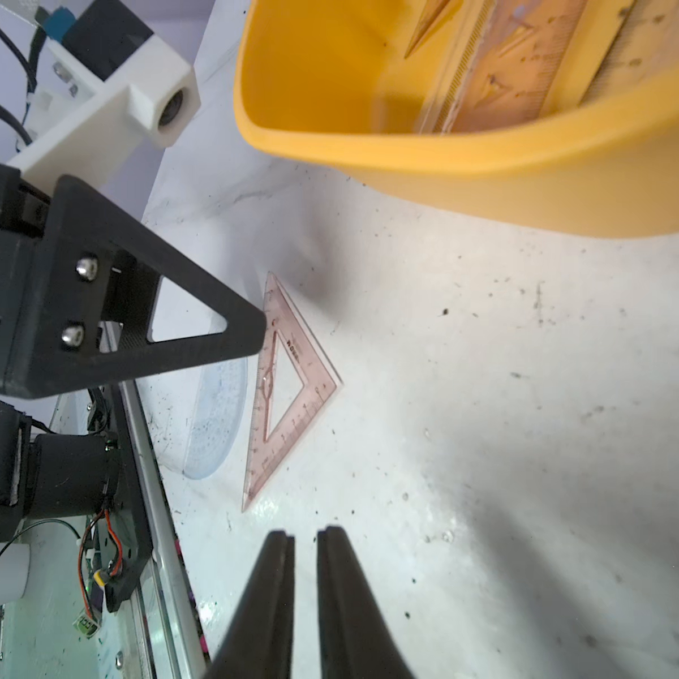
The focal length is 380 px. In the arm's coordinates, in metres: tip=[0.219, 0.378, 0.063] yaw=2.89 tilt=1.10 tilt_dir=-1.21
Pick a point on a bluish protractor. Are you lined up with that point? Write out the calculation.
Bluish protractor: at (215, 418)
Where the gripper would land, going straight down: (415, 535)
Offset right in the image ≈ -0.137 m
Offset up in the image ≈ 0.050 m
Image right, in the arm's axes = (cos(yaw), sin(yaw)) = (cos(2.89), sin(2.89)) = (-0.969, 0.249)
Image up, in the arm's axes = (-sin(yaw), cos(yaw)) = (-0.249, -0.969)
Move = offset right × image right + offset up × image up = -0.137 × (-0.969, 0.249) + 0.050 × (-0.249, -0.969) = (0.120, -0.083) m
Target = tip + move = (0.219, 0.378) + (0.120, -0.083) = (0.339, 0.295) m
Distance to move = √(0.120² + (-0.083)²) = 0.146 m
Lined up (within 0.02 m)? 0.146 ≥ 0.02, so no
